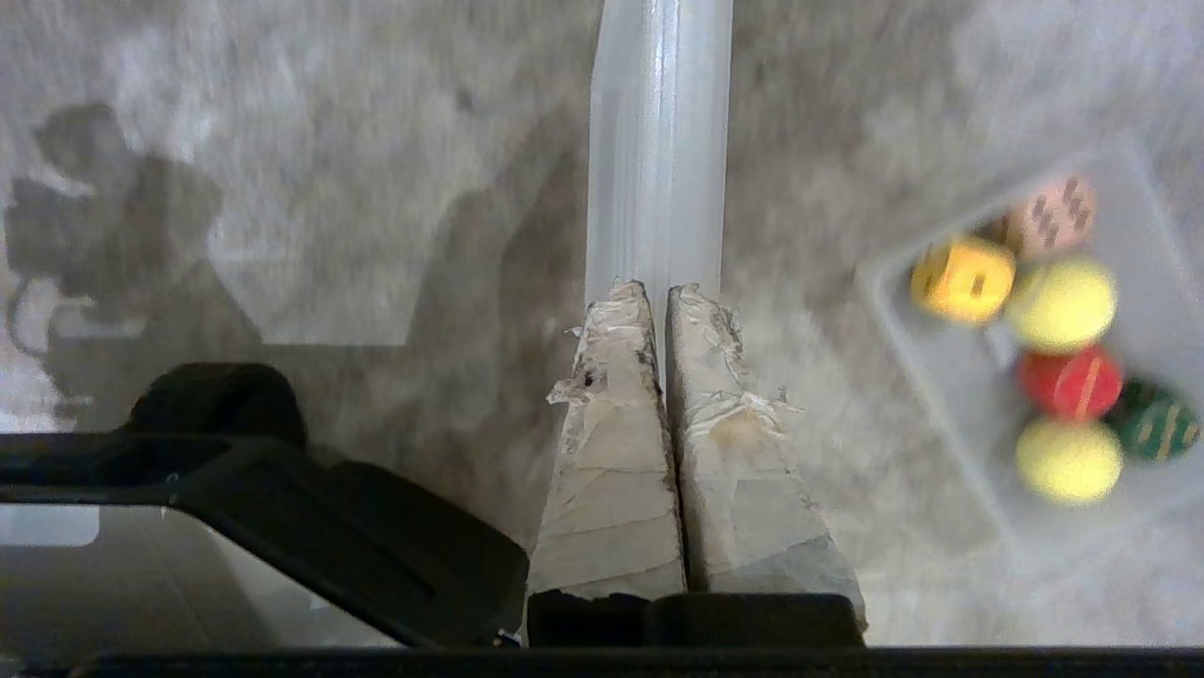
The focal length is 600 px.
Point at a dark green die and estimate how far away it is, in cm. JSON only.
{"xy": [1156, 427], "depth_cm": 44.5}
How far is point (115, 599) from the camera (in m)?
0.30
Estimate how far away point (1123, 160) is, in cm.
42.7
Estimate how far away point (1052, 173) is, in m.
0.44
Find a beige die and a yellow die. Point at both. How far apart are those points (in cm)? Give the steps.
Beige die: at (1053, 216), depth ≈ 40.1 cm
Yellow die: at (962, 278), depth ≈ 41.4 cm
Offset in the image plane ≈ 6.8 cm
Depth offset = 41.4 - 40.1 = 1.3 cm
Straight-line distance = √(offset in the image plane² + depth offset²) = √(6.8² + 1.3²) = 6.9 cm
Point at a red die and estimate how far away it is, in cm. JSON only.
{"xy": [1071, 383], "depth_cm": 44.2}
